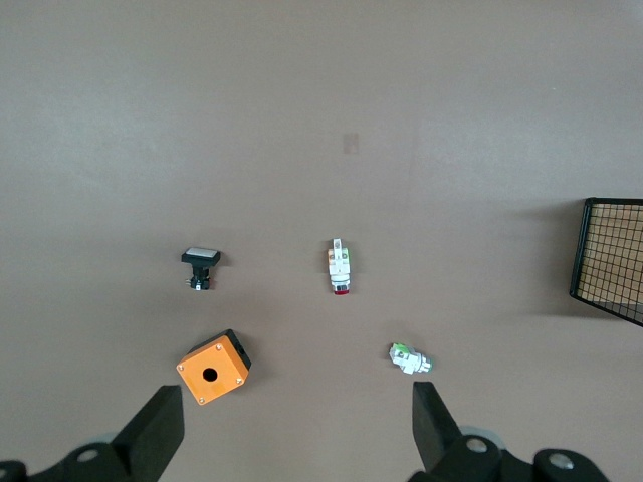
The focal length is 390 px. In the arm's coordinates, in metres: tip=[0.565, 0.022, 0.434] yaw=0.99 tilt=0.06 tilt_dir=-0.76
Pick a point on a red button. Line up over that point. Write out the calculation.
Red button: at (341, 268)
Spot straight below the gripper: (321, 243)
Error right in the image ≈ 0.029 m
Error up in the image ≈ -0.033 m
Image right, in the arm's axes = (cos(yaw), sin(yaw)) = (cos(0.99), sin(0.99)) = (0.549, 0.836)
Image up, in the arm's axes = (-sin(yaw), cos(yaw)) = (-0.836, 0.549)
Move = error right · image right + error up · image up = 0.029 · (0.549, 0.836) + (-0.033) · (-0.836, 0.549) = (0.044, 0.006) m
Target = tip + move = (0.565, 0.022) + (0.044, 0.006) = (0.609, 0.028) m
Distance to move = √(0.044² + 0.006²) = 0.044 m
Lined up before moving (within 0.02 m)? 0.044 ≥ 0.02, so no
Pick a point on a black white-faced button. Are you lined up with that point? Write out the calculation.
Black white-faced button: at (200, 264)
Spot straight below the gripper: (321, 243)
Error right in the image ≈ -0.177 m
Error up in the image ≈ -0.023 m
Image right, in the arm's axes = (cos(yaw), sin(yaw)) = (cos(0.99), sin(0.99)) = (0.549, 0.836)
Image up, in the arm's axes = (-sin(yaw), cos(yaw)) = (-0.836, 0.549)
Move = error right · image right + error up · image up = -0.177 · (0.549, 0.836) + (-0.023) · (-0.836, 0.549) = (-0.078, -0.161) m
Target = tip + move = (0.565, 0.022) + (-0.078, -0.161) = (0.487, -0.139) m
Distance to move = √((-0.078)² + (-0.161)²) = 0.179 m
Lined up (within 0.02 m)? 0.179 ≥ 0.02, so no
